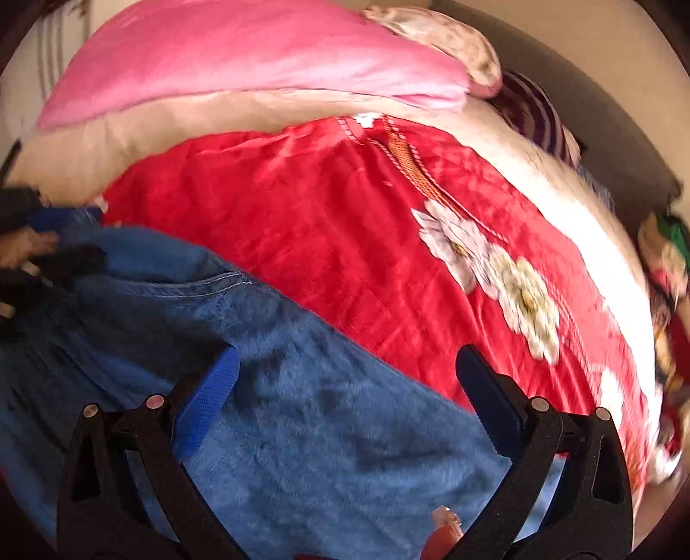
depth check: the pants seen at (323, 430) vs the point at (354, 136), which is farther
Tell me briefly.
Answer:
The point at (354, 136).
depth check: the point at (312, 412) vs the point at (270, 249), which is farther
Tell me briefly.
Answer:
The point at (270, 249).
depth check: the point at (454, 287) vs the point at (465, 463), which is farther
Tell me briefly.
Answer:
The point at (454, 287).
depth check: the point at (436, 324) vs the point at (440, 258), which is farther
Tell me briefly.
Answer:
The point at (440, 258).
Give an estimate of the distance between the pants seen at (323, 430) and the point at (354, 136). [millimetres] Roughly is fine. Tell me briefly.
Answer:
I get 312mm.
